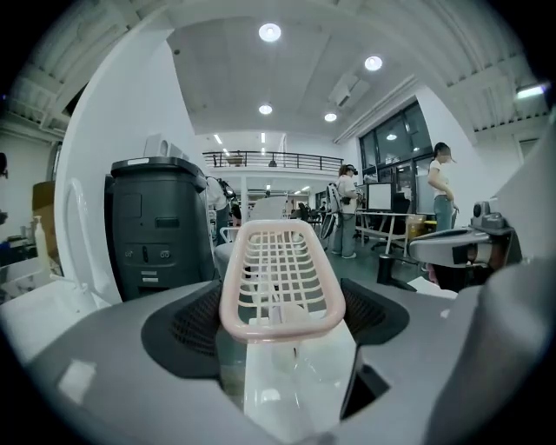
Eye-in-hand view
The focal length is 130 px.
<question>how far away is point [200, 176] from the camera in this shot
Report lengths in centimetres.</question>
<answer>69.0 cm</answer>
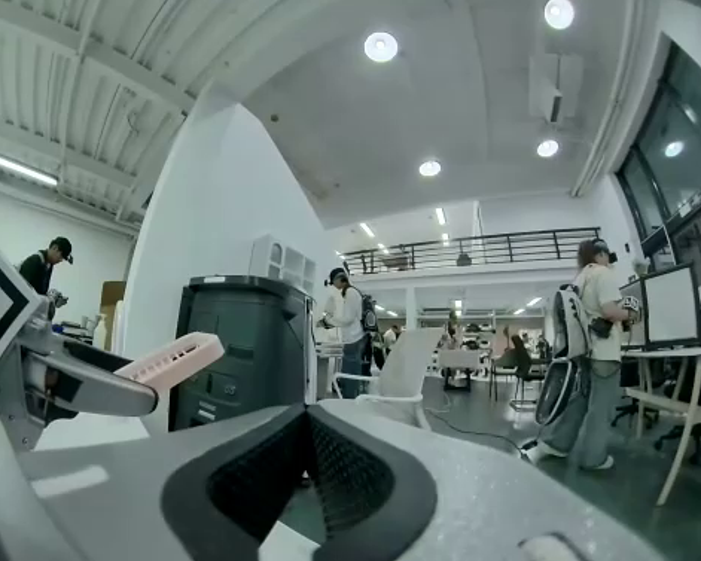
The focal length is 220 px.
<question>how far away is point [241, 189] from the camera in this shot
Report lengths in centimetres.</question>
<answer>229.5 cm</answer>
